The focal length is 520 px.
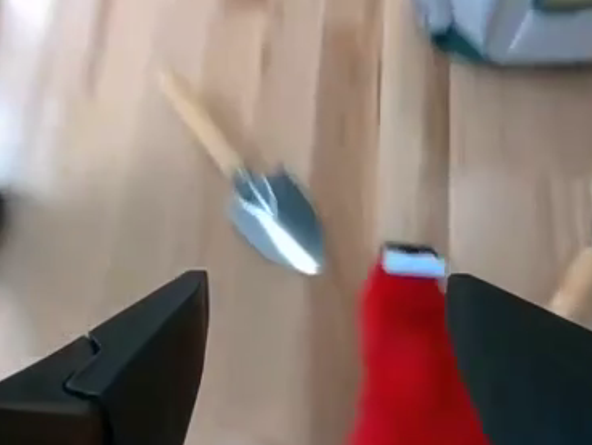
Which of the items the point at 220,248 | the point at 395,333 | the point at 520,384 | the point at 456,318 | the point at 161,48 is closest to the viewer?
the point at 520,384

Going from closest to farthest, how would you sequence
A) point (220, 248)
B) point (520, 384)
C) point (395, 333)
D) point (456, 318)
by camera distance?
point (520, 384) → point (456, 318) → point (395, 333) → point (220, 248)

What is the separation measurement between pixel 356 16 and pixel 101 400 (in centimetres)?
34.9

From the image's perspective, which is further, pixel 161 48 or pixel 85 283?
pixel 161 48

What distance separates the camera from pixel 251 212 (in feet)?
1.09

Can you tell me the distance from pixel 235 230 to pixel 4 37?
273 millimetres

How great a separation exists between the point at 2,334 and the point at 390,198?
0.28m

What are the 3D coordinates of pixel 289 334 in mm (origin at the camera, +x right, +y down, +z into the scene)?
(-4, 67, 312)

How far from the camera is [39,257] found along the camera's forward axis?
0.36 meters

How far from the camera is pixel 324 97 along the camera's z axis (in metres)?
0.35

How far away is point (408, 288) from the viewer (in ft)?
0.96

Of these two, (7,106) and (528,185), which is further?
(7,106)

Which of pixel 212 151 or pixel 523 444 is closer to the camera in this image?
pixel 523 444

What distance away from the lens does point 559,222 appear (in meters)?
0.30

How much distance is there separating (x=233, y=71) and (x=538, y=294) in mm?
245

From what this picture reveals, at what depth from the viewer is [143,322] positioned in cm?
8.0

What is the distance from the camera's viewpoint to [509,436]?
8.4 centimetres

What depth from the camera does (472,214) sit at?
31.0 centimetres

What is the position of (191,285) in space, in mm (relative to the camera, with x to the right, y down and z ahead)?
(-20, 12, 98)

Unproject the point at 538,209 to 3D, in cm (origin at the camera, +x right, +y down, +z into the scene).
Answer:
(14.0, -0.8, 30.3)

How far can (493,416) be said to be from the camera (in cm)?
8.9

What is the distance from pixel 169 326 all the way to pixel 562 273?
27.0 cm

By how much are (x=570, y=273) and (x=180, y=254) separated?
233mm
